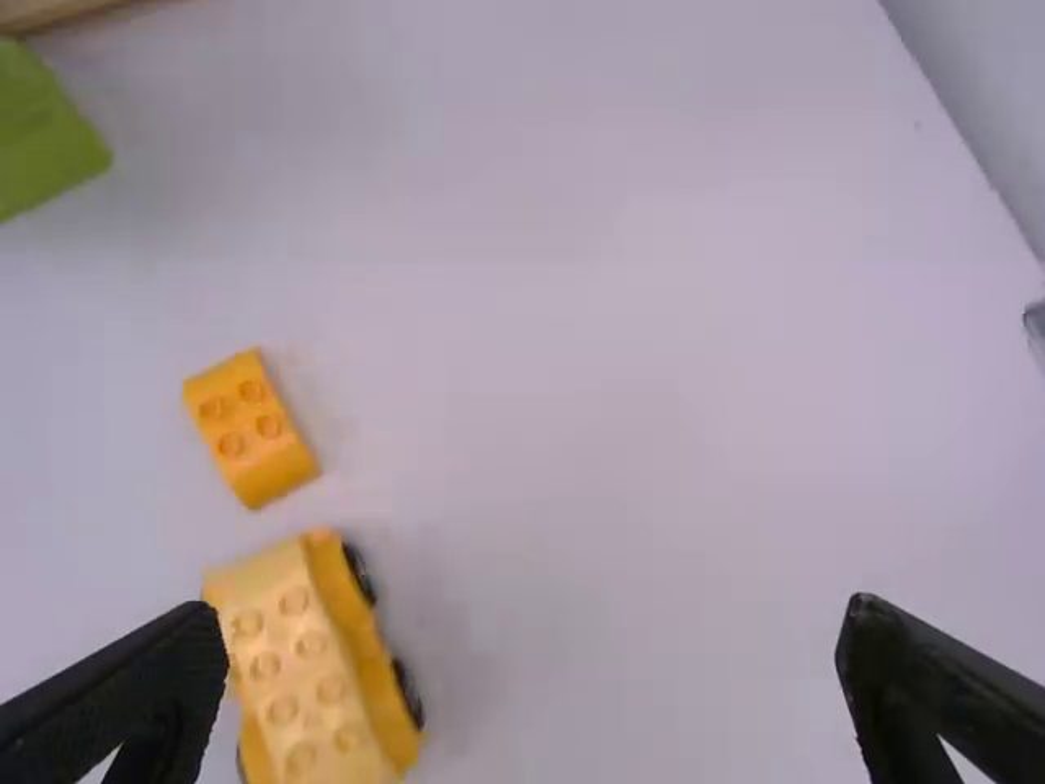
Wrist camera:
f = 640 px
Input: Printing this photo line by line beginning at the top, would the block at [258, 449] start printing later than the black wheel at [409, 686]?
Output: No.
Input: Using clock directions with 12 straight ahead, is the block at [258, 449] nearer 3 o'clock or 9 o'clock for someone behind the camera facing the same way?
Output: 9 o'clock.
